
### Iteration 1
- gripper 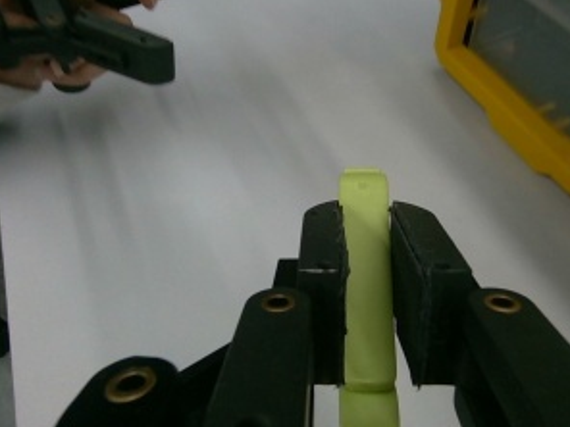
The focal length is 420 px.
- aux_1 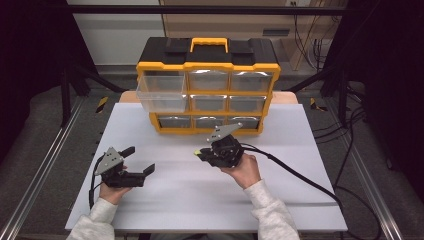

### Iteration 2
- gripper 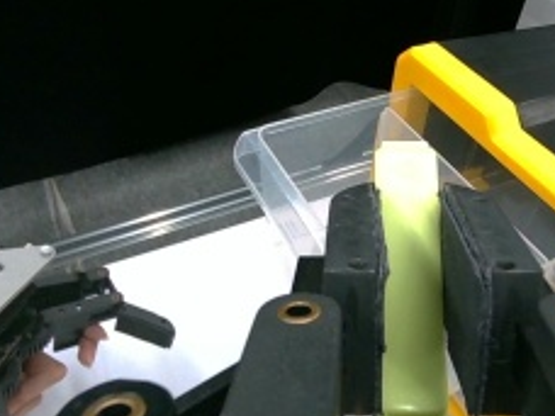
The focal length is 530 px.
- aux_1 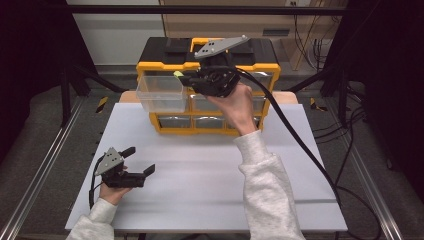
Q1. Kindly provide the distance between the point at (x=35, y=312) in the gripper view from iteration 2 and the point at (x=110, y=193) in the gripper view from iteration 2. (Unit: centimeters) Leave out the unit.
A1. 128.9

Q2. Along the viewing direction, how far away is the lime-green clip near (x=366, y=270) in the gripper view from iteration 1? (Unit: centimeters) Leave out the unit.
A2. 8.6

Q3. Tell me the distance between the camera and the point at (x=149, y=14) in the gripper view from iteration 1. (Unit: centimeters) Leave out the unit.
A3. 40.9

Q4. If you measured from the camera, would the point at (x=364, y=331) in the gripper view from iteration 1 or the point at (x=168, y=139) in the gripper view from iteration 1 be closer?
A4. point at (x=364, y=331) in the gripper view from iteration 1

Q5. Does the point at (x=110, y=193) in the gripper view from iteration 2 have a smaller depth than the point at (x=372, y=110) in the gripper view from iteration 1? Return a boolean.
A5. False

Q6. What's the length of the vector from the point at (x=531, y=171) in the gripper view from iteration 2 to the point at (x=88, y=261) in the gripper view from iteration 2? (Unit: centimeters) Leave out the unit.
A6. 135.7

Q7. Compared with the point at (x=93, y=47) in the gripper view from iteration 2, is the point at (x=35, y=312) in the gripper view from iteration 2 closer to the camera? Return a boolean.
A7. True

